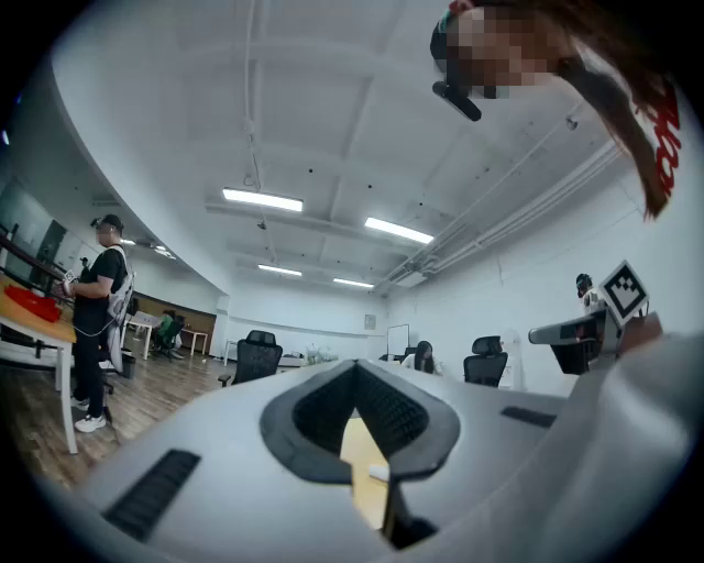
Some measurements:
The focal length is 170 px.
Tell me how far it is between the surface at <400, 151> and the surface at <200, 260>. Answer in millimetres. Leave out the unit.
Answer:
4537
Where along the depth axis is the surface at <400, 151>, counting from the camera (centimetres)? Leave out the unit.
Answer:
201
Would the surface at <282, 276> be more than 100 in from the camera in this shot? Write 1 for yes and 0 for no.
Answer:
1
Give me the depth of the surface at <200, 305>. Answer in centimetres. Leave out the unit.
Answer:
422
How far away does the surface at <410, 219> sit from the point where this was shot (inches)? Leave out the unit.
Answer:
128
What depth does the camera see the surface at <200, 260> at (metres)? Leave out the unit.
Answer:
3.00
